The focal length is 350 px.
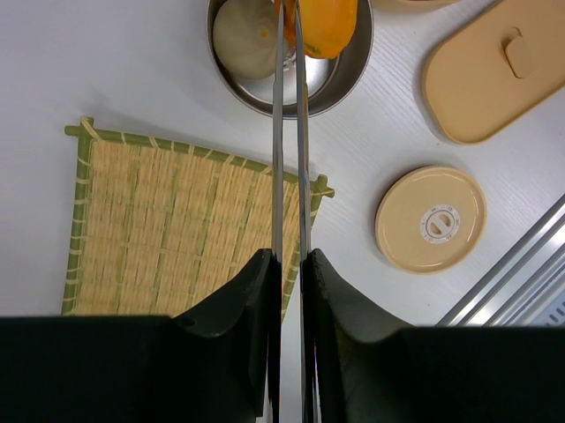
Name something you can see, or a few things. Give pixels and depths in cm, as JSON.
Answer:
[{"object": "orange ball", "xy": [328, 22], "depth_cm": 19.4}, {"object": "round container", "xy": [350, 85], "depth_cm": 25.3}, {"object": "bamboo mat", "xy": [177, 229], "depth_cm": 32.3}, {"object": "white ball", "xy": [245, 44], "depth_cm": 24.2}]

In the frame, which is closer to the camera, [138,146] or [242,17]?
[242,17]

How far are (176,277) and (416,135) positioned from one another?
0.889 feet

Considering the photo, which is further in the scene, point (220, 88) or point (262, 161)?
point (262, 161)

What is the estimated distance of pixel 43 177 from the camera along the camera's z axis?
297mm

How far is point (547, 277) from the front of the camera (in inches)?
15.95

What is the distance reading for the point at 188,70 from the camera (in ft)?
0.940

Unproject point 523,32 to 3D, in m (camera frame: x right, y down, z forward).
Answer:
(0.214, -0.163, 0.309)

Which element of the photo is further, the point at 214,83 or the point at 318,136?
the point at 318,136

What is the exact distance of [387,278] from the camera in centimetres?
37.6

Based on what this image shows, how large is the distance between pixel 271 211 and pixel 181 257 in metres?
0.098

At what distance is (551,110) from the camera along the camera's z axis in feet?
1.120

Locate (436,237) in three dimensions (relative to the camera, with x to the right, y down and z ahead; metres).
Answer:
(0.155, 0.026, 0.357)

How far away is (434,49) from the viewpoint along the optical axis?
30.6 cm

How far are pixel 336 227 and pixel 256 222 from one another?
0.082 m

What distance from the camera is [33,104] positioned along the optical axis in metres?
0.279

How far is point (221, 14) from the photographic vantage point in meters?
0.233

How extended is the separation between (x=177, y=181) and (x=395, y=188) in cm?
20.5
